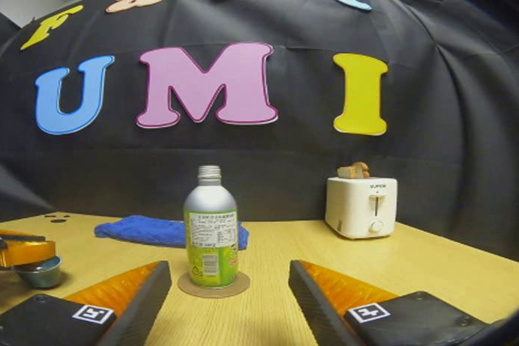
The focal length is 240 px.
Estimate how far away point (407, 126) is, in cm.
55.2
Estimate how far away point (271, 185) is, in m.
0.640
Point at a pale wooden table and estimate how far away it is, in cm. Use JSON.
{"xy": [258, 344], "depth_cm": 17.6}
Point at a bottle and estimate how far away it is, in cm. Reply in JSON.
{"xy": [211, 227], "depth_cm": 26.7}
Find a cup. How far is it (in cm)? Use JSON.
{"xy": [39, 272], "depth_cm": 20.5}
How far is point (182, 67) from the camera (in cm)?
56.9
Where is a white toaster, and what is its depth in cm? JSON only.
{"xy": [361, 206], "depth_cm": 44.1}
